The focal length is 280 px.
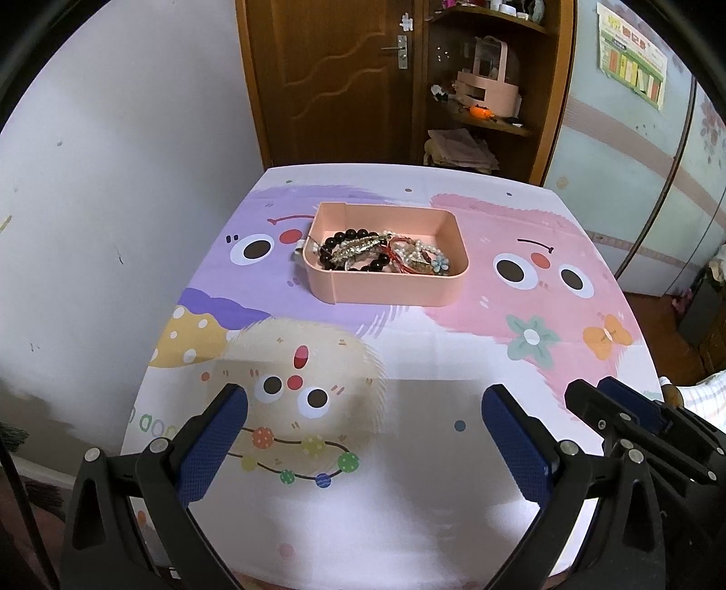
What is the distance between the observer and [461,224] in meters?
0.396

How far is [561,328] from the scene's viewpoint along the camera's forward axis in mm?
275

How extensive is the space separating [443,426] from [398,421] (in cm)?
4.0

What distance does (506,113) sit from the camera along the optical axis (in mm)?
732

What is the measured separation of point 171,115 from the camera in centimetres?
62.0

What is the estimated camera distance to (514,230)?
0.392 m

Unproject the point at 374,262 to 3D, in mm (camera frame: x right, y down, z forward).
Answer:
(15, -53, 321)

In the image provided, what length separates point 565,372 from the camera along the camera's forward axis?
23.9cm

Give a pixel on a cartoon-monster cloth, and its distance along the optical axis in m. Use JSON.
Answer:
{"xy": [454, 363], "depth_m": 0.255}

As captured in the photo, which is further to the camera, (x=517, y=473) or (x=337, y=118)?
(x=337, y=118)

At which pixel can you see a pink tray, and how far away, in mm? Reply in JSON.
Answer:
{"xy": [386, 288], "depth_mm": 280}

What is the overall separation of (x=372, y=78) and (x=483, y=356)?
1416mm

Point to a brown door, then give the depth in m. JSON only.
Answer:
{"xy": [327, 77], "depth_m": 1.035}

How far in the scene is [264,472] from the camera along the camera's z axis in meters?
0.194

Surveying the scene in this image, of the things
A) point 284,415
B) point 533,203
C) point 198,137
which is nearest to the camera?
point 284,415

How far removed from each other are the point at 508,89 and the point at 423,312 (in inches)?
38.06

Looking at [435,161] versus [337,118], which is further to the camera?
[337,118]

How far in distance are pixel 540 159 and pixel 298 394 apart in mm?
995

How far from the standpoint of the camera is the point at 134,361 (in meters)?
0.640

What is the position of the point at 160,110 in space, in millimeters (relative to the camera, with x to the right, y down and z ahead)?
(-661, -653, 559)

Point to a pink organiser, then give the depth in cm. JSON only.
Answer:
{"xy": [488, 86], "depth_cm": 66.1}
